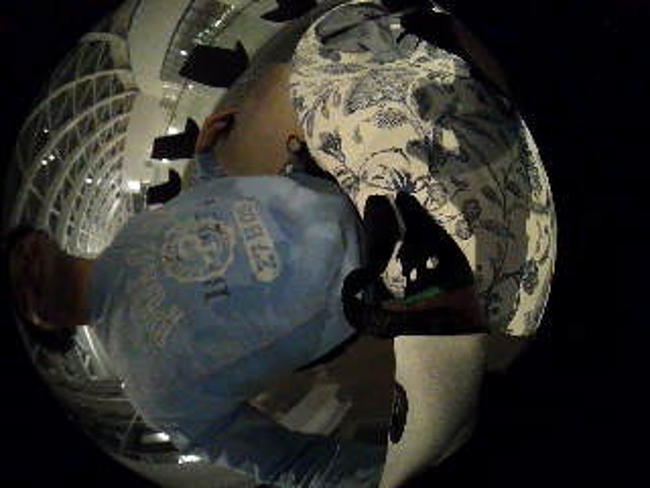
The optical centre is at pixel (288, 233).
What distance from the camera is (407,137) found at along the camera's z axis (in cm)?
12.7

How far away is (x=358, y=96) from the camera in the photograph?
15.9 cm

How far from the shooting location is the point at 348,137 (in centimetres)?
17.4

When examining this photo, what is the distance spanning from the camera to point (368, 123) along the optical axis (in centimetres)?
15.5

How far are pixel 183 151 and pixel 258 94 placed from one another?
157.7 centimetres

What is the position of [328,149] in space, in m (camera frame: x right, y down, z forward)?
(0.053, -0.113, 0.193)

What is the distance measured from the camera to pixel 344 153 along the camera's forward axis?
0.585 ft

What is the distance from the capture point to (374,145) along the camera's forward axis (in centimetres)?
15.3

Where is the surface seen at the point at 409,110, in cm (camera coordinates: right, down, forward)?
(13.8, -14.1, 12.0)

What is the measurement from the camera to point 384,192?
5.86 inches

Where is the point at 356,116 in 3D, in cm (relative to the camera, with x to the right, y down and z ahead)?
(8.8, -15.1, 16.4)

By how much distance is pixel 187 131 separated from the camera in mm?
2089

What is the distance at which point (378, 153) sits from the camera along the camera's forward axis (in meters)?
0.150

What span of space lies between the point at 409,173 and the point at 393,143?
4.0 centimetres
